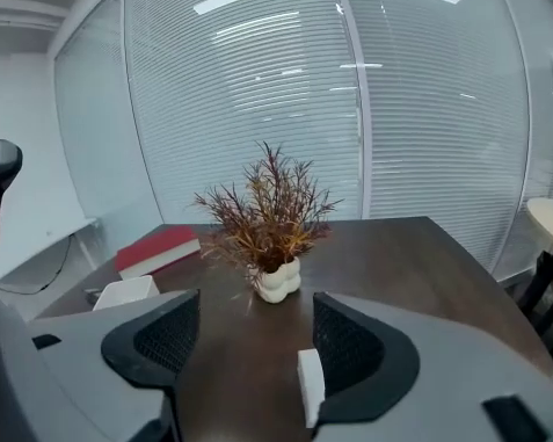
1. Can you tell me which is farther away, the white vase near (273, 277) or the dark tabletop near (406, 255)?
the dark tabletop
2. Work out how far the red book near (159, 251) is from the camera's viewpoint.
roughly 45.4 cm
3. Does the white holder near (124, 290) sit beyond the 60 cm mark from the camera? True or false?
false
4. distance camera the surface at (308, 127)
roughly 60.2 cm
5. What's the camera's distance to the surface at (103, 304)?
roughly 25.6 cm
